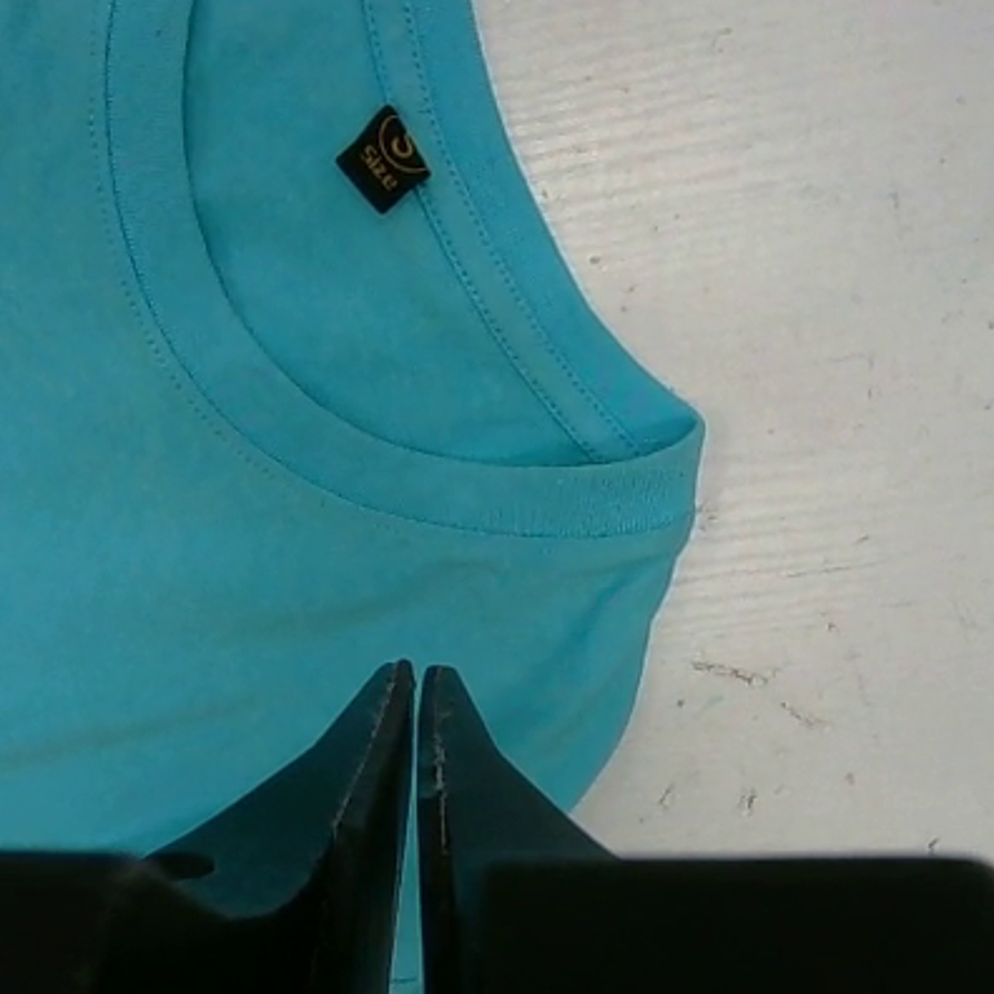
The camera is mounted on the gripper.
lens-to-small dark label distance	20.7 centimetres
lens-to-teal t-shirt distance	22.7 centimetres
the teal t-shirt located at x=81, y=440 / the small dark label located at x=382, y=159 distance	9.3 centimetres
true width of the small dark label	1.5 centimetres
